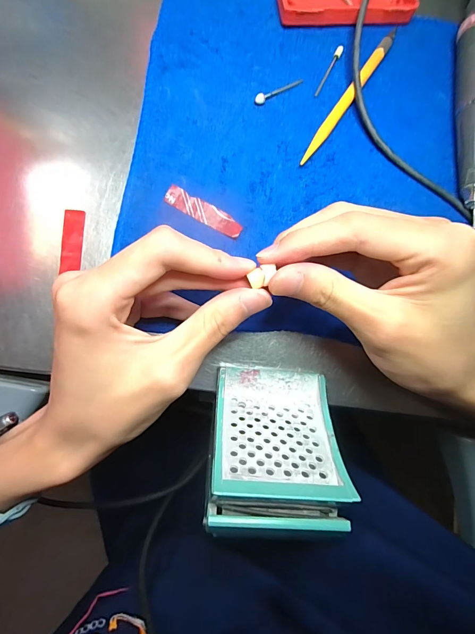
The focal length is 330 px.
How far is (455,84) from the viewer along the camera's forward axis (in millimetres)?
266

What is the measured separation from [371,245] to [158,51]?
22.1 cm

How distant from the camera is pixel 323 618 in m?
0.185

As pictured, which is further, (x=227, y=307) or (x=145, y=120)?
(x=145, y=120)

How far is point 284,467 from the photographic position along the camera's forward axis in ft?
0.612

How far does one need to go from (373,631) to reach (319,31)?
39.1 centimetres

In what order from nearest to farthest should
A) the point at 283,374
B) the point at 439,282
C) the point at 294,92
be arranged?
the point at 439,282 → the point at 283,374 → the point at 294,92

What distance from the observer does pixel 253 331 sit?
24.0cm

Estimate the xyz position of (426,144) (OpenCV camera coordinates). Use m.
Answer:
(0.148, -0.135, 0.261)

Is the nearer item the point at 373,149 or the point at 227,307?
the point at 227,307

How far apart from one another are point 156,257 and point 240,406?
0.119 m

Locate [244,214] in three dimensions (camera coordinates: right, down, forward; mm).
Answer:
(5, -74, 243)

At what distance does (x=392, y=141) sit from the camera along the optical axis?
0.259 meters

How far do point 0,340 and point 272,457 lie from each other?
19.5 cm

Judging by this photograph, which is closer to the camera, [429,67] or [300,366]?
[300,366]

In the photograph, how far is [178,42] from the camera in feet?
0.815

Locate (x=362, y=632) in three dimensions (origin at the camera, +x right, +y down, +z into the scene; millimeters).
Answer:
(64, 160, 170)

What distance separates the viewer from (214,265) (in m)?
0.154

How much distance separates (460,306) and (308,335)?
0.103 metres

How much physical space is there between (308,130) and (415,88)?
0.098 meters

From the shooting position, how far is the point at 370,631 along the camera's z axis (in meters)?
0.168

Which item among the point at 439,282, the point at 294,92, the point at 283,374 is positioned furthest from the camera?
the point at 294,92

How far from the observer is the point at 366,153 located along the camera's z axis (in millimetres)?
256
